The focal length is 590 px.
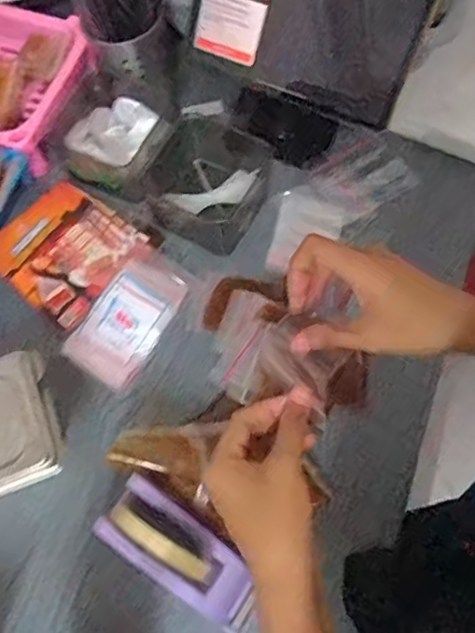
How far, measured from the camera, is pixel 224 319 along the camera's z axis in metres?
0.63

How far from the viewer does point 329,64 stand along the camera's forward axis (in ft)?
2.08

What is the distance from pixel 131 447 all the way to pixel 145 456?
14 millimetres

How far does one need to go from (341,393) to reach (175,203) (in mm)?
275

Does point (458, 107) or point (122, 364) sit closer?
point (122, 364)

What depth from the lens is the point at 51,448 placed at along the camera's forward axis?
1.654ft

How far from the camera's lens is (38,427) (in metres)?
0.50

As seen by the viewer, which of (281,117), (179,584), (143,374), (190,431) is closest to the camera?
(179,584)

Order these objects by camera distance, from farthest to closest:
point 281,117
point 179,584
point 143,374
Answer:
point 281,117 → point 143,374 → point 179,584

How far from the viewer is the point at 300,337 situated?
0.42 metres

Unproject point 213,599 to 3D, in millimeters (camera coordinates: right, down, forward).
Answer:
(-20, 227, 490)

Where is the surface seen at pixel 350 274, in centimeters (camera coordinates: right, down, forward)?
(7.6, -2.9, 39.6)

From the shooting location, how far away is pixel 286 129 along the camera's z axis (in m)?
0.70

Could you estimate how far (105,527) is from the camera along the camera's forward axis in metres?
0.50

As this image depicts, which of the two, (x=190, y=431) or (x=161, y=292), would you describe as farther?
(x=161, y=292)

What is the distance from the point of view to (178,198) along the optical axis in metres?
0.66

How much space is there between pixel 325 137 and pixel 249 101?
0.10m

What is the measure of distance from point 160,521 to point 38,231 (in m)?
0.35

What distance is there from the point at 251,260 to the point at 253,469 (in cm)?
31.8

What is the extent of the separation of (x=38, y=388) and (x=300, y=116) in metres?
0.42

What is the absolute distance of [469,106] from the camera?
26.96 inches

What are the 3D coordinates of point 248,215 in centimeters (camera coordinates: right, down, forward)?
(1.3, -11.6, 66.3)
